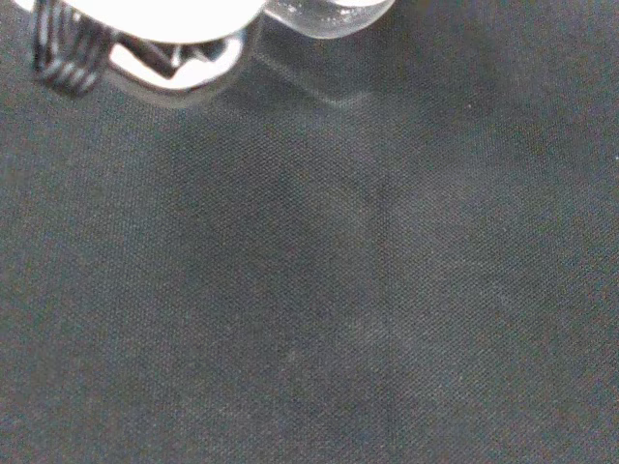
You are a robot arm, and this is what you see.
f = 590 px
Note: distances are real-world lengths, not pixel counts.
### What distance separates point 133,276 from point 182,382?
The estimated distance from point 182,382 to point 133,276 is 2.5 cm.

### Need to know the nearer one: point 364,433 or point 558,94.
Out of point 364,433 and point 558,94, closest to the camera is point 364,433.

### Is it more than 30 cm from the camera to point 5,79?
No.

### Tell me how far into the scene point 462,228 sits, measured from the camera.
Seen from the camera, point 462,228 lies at a depth of 14.7 cm.

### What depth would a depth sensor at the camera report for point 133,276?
In this image, the depth of point 133,276 is roughly 12.7 cm.

